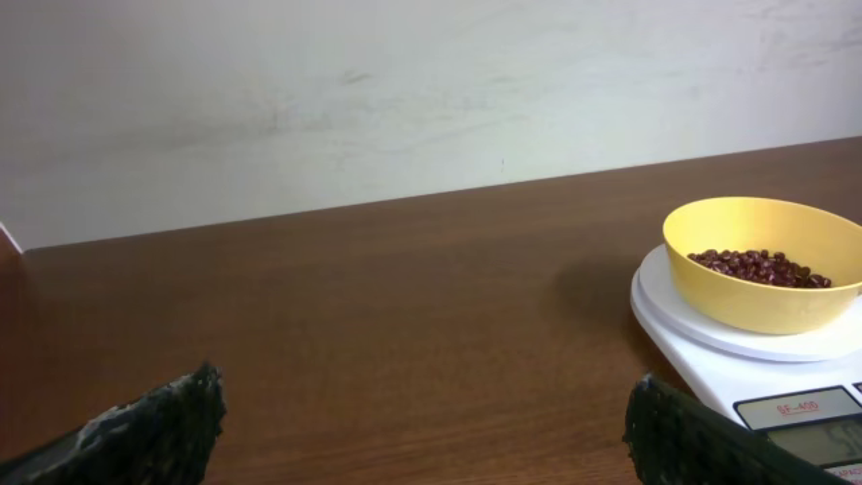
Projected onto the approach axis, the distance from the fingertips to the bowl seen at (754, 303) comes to 15 centimeters.
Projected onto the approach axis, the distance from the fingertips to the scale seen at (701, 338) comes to 16 centimeters.
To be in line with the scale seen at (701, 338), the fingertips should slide 18 centimeters to the right.
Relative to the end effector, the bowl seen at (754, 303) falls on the right.
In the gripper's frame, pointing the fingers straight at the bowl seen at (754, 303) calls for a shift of 19 centimeters to the right and 7 centimeters down.
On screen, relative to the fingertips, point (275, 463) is lower.
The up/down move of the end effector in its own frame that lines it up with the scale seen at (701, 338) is 11 centimeters down.
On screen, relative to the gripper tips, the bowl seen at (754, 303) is higher.
